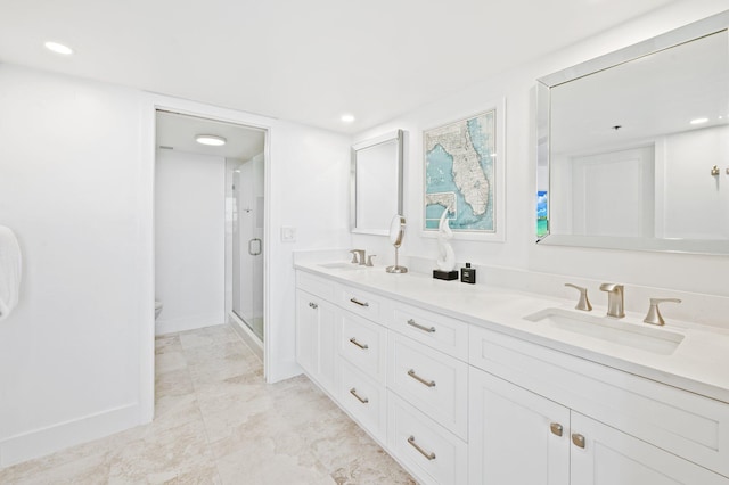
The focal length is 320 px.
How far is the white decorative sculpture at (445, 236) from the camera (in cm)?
198.7
